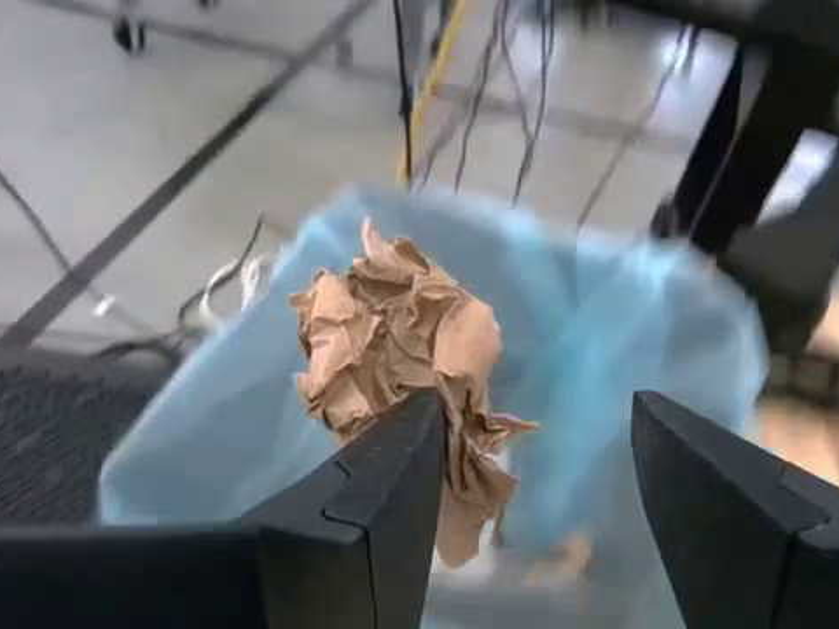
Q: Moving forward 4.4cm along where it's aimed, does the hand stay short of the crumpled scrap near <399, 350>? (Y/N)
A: N
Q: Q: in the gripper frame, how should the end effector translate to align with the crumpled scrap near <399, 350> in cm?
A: 3cm left, then 1cm up
